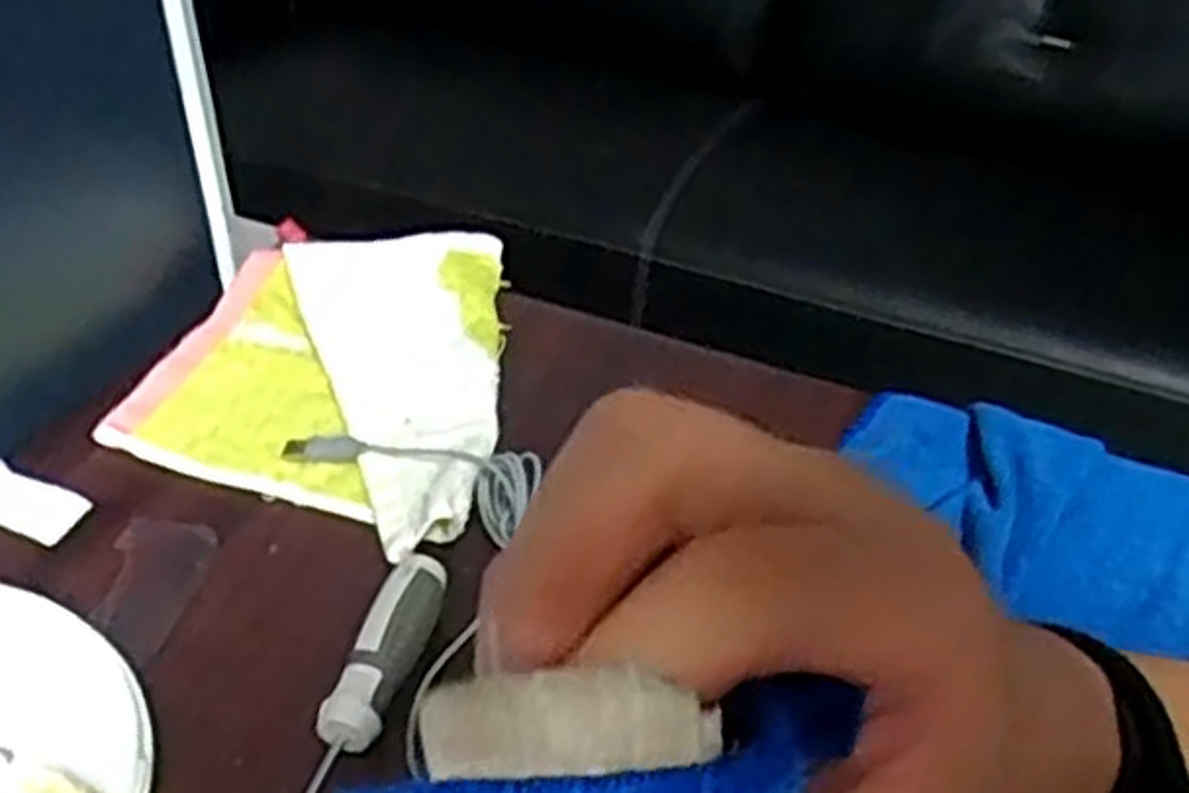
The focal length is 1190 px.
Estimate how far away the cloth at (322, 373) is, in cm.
62.8
